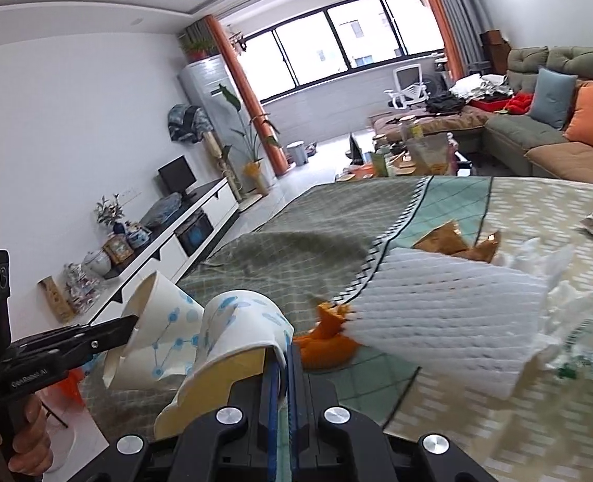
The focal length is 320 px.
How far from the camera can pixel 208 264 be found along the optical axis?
0.386m

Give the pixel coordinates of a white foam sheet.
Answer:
(452, 314)

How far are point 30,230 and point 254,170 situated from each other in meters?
2.242

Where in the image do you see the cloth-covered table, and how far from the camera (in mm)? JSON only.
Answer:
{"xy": [519, 459], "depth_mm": 96}

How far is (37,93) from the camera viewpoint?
1.447 m

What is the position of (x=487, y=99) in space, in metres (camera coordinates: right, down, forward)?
(1.533, -1.173, 2.061)

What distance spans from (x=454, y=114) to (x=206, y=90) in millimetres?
2362

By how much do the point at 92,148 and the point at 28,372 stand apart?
2314mm

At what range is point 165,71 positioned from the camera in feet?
9.364

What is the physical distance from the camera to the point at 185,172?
272.7 cm

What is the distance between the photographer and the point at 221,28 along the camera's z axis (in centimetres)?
306.1

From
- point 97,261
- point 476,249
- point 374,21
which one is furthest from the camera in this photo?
point 374,21

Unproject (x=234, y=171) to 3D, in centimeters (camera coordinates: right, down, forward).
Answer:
(-63.6, -73.0, 324.3)

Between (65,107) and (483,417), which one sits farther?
(65,107)

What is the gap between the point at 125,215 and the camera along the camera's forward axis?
207.7cm

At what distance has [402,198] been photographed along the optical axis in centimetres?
36.7

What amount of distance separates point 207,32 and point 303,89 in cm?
175.0

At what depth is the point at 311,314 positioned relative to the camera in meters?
0.252
